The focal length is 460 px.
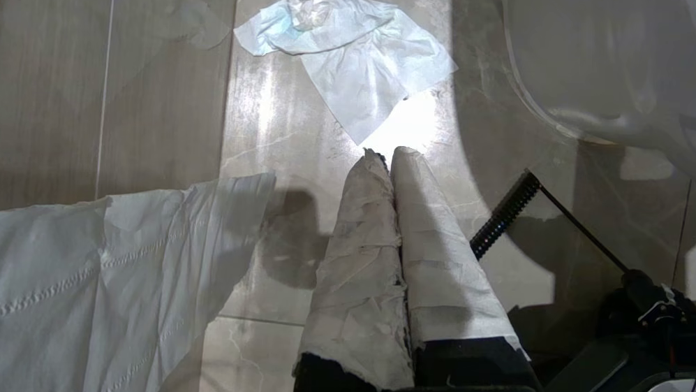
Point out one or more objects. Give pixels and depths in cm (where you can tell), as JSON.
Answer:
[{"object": "black cable", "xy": [506, 213]}, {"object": "large paper sheet", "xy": [38, 282], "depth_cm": 11.8}]

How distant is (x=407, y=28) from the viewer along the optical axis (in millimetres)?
582

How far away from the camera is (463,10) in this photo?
1.924 feet

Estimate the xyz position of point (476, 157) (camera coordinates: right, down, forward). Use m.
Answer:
(0.170, -0.051, 0.604)

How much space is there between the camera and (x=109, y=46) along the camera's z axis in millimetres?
317

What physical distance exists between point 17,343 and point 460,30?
586mm

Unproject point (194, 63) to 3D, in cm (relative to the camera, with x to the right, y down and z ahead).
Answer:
(-16.1, -13.9, 47.0)

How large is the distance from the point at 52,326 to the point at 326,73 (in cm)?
50.0

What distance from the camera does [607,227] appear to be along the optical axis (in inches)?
24.32

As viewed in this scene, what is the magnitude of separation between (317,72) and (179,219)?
414 mm

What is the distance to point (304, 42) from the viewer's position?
0.579 meters

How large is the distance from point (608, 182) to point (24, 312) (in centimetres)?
66.3

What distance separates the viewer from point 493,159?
1.983 ft

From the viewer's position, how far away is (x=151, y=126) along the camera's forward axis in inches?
15.45

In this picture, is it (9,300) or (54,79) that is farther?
(54,79)

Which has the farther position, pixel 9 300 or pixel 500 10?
pixel 500 10

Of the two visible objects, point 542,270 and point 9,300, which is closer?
point 9,300

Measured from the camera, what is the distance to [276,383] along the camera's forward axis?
2.073ft
